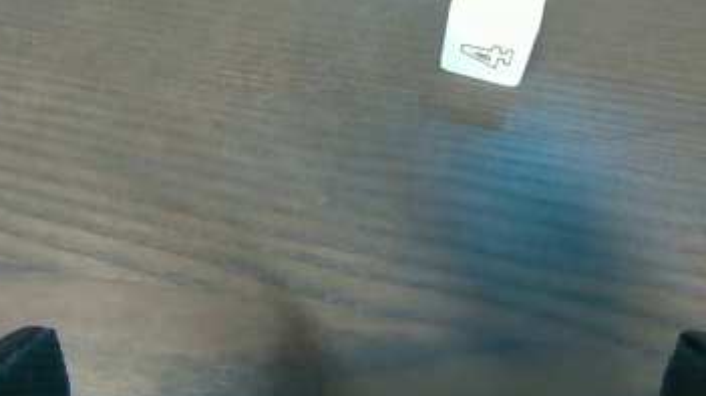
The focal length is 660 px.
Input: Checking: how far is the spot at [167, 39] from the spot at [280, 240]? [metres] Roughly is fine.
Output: Looks like 0.09 m.
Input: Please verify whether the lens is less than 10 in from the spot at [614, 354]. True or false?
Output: True.
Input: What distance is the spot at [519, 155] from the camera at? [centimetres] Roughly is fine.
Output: 22 cm.
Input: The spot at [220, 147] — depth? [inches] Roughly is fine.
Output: The camera is 9 in from the spot at [220, 147].
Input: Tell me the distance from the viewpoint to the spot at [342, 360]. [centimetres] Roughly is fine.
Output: About 19 cm.
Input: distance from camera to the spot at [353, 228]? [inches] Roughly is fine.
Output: Estimated at 8 in.
